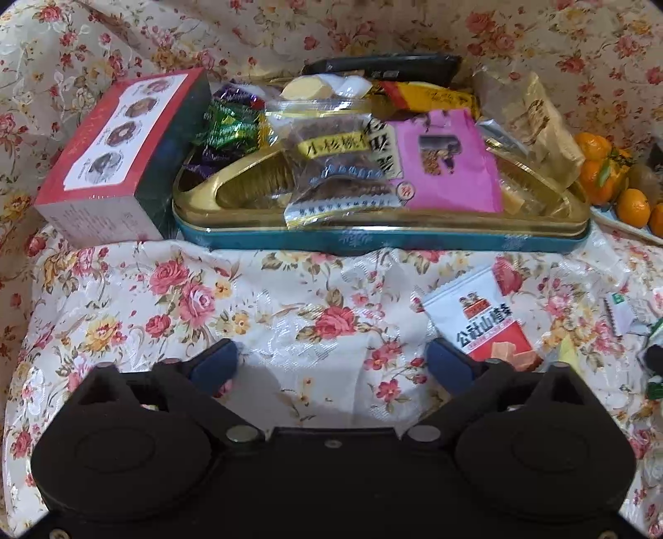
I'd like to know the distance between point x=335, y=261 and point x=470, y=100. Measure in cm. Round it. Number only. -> 18
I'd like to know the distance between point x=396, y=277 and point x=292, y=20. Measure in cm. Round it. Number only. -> 25
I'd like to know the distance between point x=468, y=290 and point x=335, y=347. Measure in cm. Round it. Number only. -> 8
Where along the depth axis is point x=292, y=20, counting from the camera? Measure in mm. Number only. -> 217
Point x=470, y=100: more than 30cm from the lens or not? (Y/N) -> N
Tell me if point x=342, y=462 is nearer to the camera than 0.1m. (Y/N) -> Y
